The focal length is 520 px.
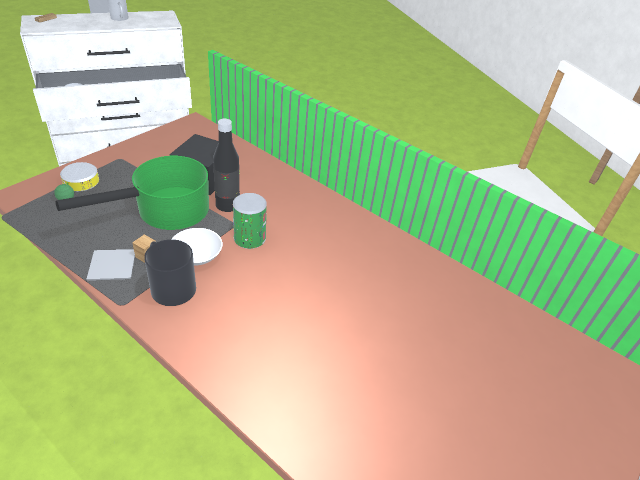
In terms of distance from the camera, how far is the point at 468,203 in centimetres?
120.2

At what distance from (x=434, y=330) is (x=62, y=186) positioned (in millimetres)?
910

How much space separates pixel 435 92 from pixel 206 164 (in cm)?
242.9

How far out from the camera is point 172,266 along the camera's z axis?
1081 millimetres

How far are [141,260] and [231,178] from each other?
10.84 inches

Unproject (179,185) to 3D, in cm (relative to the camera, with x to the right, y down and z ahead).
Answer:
(-35.8, -13.9, 131.5)

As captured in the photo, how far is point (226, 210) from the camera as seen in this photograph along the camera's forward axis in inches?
49.92

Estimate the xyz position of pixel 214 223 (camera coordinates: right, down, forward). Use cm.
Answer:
(-25.2, -3.9, 123.2)

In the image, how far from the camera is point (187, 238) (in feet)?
3.811

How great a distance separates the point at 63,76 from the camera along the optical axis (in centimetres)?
199.5

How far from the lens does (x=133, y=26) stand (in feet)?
6.436

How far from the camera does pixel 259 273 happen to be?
1126 mm

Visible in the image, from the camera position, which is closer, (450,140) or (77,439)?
(77,439)

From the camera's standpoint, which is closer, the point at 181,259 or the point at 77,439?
the point at 181,259

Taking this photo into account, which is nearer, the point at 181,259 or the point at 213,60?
the point at 181,259

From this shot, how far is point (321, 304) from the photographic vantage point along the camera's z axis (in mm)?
1076

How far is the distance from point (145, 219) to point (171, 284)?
10.92 inches

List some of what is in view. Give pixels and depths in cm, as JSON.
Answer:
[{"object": "pot", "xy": [160, 183], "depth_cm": 129.3}, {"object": "bottle", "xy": [226, 168], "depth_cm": 118.6}]
